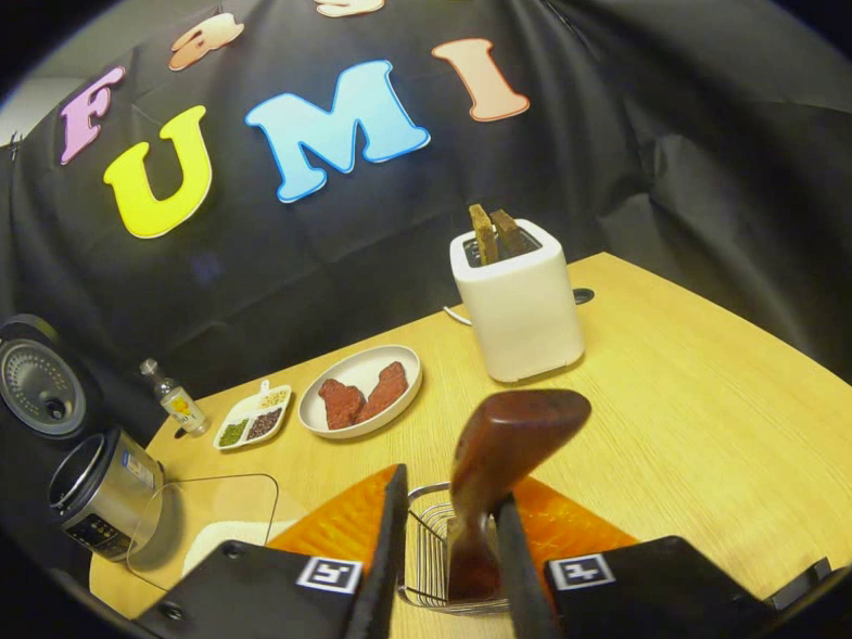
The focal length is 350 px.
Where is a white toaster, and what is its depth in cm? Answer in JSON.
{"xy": [519, 301], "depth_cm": 34.1}
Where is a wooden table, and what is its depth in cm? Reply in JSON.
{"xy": [725, 435], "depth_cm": 21.2}
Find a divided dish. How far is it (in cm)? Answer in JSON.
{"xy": [253, 420], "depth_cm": 51.7}
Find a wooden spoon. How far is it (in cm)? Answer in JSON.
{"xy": [508, 442], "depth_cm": 8.5}
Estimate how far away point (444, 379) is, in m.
0.466
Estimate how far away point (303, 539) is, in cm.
7.9
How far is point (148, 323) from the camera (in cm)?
65.3
